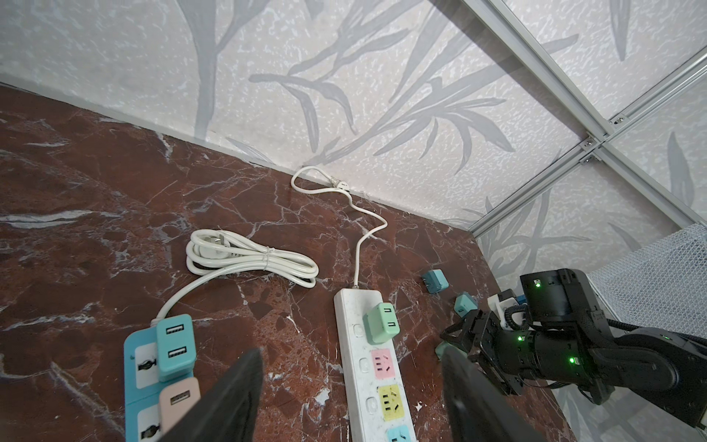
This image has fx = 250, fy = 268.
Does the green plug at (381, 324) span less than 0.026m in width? No.
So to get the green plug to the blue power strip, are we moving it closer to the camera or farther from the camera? closer
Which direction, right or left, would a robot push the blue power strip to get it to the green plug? right
